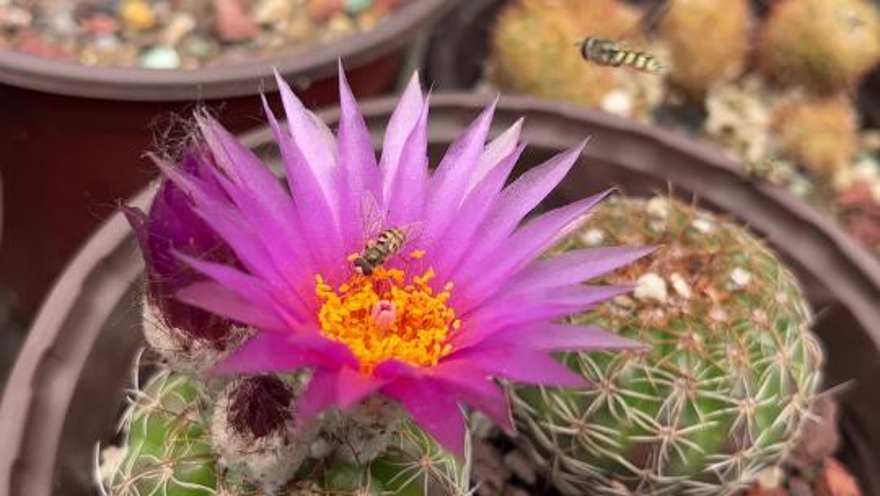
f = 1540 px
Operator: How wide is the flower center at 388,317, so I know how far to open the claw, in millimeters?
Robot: roughly 16 mm
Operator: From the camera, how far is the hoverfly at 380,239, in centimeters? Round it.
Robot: It's roughly 17 cm from the lens.
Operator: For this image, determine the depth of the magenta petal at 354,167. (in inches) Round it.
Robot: 7 in or so.
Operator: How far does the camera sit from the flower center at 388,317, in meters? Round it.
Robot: About 0.17 m.
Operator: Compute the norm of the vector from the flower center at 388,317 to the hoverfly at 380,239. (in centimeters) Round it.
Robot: About 1 cm apart.
